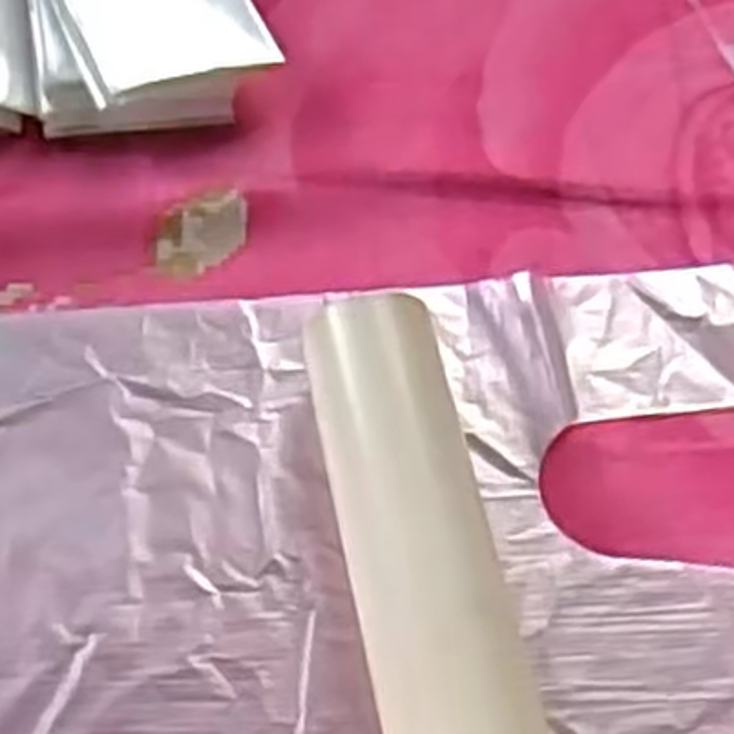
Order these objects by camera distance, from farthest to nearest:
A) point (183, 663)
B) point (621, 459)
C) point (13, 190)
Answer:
1. point (13, 190)
2. point (621, 459)
3. point (183, 663)

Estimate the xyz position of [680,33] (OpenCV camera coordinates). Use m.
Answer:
(0.115, -0.123, 0.470)

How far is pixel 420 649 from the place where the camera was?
31.6 centimetres

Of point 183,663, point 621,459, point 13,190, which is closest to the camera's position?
point 183,663

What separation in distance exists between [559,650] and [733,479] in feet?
0.25

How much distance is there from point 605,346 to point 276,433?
0.347ft

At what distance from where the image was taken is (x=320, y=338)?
365 mm

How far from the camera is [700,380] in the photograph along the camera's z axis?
39.1 cm

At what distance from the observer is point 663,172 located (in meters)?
0.43

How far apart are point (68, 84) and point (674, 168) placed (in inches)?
8.17

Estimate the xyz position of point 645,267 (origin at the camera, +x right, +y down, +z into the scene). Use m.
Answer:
(0.090, -0.032, 0.417)

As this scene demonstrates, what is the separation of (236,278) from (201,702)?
13.6 centimetres

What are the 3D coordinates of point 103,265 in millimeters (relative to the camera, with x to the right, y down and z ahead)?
(-84, -32, 405)

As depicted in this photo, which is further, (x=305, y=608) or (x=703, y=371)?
(x=703, y=371)

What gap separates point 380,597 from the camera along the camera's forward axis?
327mm

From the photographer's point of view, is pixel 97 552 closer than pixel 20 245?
Yes

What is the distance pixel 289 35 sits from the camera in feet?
1.51

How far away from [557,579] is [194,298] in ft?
0.47

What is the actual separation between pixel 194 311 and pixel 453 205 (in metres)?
0.09

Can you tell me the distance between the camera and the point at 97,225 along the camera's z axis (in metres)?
0.41

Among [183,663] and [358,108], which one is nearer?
[183,663]

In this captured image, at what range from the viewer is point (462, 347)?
15.61 inches

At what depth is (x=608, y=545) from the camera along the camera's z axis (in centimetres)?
36.5
